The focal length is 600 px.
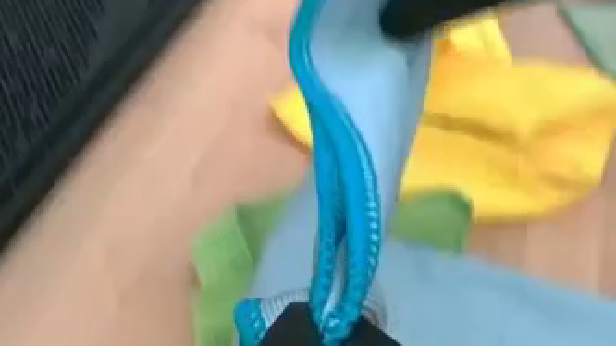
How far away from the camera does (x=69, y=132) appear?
327 mm

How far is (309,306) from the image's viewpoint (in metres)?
0.100

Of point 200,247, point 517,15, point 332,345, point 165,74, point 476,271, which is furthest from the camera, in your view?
point 517,15

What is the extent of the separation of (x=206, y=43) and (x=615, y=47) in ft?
1.056

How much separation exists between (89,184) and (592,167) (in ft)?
0.999

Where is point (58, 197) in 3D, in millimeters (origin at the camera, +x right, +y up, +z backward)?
(-133, -13, -310)

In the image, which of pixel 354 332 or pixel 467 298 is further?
pixel 467 298

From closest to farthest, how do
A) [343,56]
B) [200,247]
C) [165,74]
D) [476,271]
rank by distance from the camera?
[343,56]
[200,247]
[476,271]
[165,74]

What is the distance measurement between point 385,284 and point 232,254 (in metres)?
0.087

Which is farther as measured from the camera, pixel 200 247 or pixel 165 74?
pixel 165 74

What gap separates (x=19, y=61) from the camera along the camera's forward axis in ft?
2.393

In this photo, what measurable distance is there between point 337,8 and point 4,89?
634 mm

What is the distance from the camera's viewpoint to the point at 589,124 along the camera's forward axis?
405mm

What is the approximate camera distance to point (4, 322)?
0.263 m

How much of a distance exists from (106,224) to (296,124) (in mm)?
131

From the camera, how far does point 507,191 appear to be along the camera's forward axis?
36.8 cm

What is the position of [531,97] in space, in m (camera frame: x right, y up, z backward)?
(0.137, 0.046, -0.386)

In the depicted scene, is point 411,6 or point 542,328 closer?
point 411,6

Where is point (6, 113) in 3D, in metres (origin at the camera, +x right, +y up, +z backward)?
(-0.350, 0.069, -0.678)

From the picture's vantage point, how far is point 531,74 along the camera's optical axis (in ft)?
1.305

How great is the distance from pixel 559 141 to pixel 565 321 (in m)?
0.116

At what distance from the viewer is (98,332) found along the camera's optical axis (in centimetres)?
27.1

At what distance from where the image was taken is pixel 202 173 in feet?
1.120
